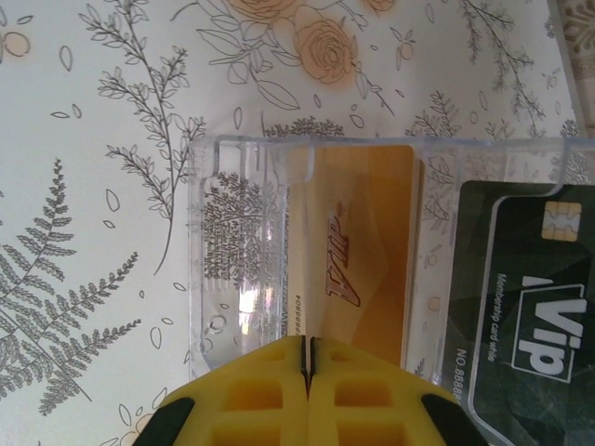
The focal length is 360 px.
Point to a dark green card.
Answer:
[521,325]

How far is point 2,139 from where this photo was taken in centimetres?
12.3

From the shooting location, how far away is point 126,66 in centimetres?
13.4

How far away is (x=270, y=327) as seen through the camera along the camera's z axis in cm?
17.1

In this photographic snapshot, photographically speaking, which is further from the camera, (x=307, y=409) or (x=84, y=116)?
(x=84, y=116)

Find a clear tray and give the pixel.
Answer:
[232, 195]

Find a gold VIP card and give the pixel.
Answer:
[362, 232]

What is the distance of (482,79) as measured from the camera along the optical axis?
0.20 metres

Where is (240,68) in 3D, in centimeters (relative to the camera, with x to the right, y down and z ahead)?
(-2.5, -6.4, 14.9)

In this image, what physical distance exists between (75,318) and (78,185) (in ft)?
0.17

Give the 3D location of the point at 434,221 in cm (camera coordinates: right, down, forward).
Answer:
(7.3, -0.1, 19.8)

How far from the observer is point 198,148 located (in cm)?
14.8

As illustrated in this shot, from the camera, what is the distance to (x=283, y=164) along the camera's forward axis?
16.1cm

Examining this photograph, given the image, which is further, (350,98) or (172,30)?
(350,98)

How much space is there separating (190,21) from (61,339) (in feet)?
0.44

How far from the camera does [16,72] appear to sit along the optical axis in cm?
12.2

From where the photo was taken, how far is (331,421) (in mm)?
56

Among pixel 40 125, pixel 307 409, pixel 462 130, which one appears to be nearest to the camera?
pixel 307 409

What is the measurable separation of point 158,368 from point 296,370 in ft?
0.35

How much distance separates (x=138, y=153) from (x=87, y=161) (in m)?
0.02
